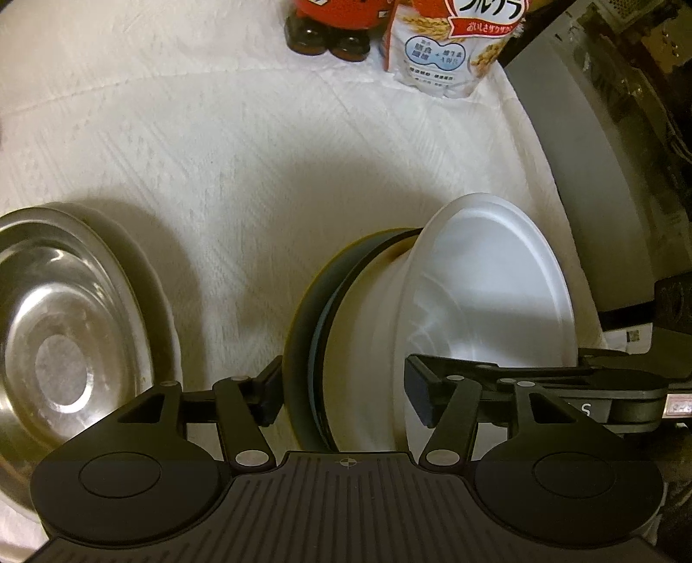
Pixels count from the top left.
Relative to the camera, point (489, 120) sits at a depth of 31.8 cm.
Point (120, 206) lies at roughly 18.4 cm from the camera.
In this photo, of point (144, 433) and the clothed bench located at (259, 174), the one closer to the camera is point (144, 433).
